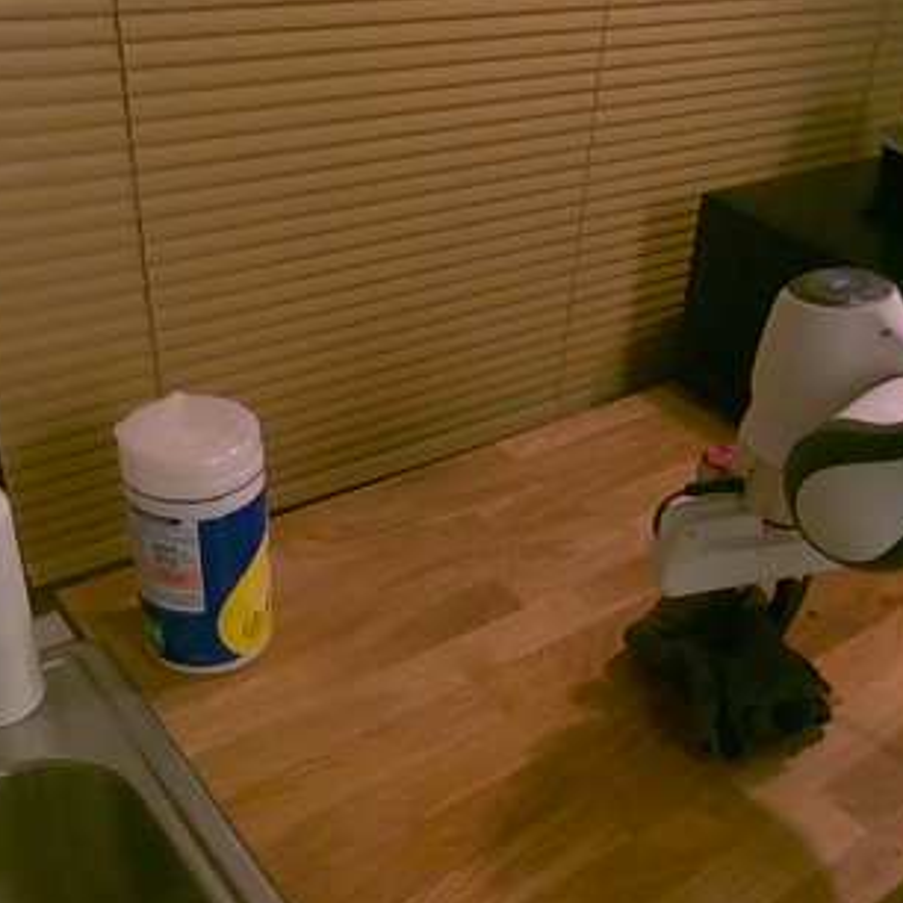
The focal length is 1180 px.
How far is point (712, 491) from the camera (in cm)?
85.6
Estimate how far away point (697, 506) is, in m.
0.862
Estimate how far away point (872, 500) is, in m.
0.681
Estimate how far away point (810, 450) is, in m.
0.709
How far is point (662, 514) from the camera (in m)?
0.859
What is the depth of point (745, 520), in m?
0.864
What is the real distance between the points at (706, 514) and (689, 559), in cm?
3.9
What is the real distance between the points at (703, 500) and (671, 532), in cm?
3.4
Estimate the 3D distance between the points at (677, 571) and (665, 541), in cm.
2.4
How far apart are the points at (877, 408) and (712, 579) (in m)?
0.224
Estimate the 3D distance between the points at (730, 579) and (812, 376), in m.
0.196
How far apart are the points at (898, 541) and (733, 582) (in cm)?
23.0
